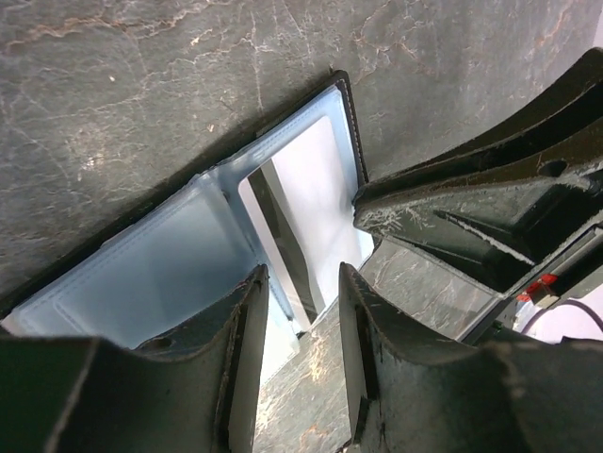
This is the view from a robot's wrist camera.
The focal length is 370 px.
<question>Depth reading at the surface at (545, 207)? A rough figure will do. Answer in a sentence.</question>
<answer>The depth at the surface at (545, 207) is 159 mm.</answer>
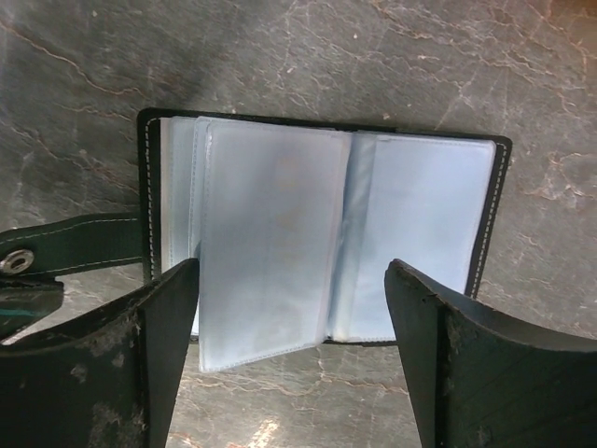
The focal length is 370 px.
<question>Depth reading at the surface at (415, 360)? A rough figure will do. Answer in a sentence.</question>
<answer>The depth at the surface at (415, 360) is 114 mm.</answer>
